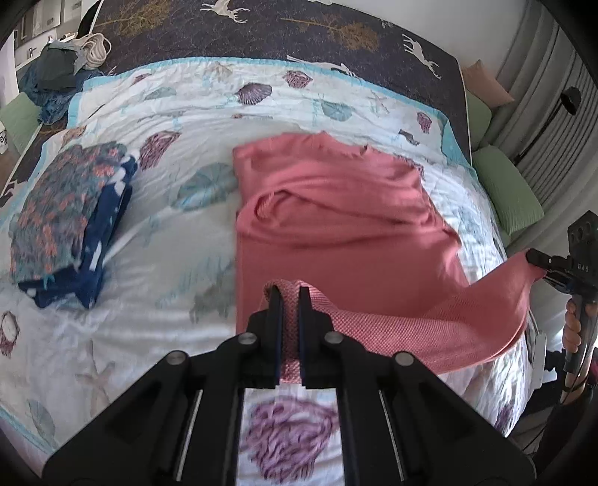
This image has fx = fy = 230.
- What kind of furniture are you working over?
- A bed.
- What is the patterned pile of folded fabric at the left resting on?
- The white seashell-print bedding.
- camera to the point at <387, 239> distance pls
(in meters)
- It's 0.292 m away.
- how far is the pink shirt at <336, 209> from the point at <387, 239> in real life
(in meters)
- They're about 0.081 m apart.
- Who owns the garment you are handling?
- Can't tell from the photo.
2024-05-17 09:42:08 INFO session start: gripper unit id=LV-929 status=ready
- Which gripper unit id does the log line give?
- LV-929
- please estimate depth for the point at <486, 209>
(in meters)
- It's roughly 0.623 m from the lens.
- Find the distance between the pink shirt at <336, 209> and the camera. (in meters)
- The camera is 0.299 m from the pink shirt at <336, 209>.
